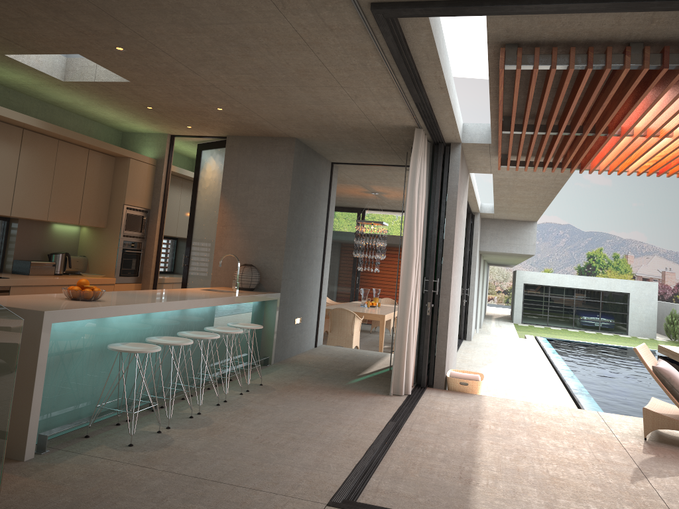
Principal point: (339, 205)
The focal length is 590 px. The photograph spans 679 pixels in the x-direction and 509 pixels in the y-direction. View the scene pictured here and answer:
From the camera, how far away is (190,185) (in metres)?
9.66

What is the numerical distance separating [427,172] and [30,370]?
192 inches

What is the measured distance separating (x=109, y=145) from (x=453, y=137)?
422 cm

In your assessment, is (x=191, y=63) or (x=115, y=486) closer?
(x=115, y=486)

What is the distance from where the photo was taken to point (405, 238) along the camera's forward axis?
6.46m

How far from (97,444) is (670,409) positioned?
5.19 meters

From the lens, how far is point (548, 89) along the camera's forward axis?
429 centimetres

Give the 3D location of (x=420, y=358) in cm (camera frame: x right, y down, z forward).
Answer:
(96, 182, 699)

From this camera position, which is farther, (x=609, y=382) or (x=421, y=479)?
(x=609, y=382)

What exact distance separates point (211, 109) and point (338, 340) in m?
5.26

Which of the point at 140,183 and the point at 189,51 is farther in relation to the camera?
the point at 140,183

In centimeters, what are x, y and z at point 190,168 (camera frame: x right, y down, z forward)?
(-264, -66, 1038)

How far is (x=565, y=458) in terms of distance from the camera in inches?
183

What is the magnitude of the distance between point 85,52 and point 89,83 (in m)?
1.04

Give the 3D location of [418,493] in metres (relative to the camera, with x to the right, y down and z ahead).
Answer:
(0.49, 1.79, 3.65)

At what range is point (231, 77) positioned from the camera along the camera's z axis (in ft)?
17.6

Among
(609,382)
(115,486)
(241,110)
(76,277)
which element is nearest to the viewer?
(115,486)

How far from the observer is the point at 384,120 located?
21.2ft

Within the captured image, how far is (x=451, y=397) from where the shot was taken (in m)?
6.53

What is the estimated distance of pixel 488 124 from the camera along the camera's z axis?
7.14 meters

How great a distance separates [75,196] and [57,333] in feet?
11.4

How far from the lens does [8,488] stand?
10.3 feet

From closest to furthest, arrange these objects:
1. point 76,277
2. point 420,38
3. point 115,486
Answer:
point 115,486 < point 420,38 < point 76,277
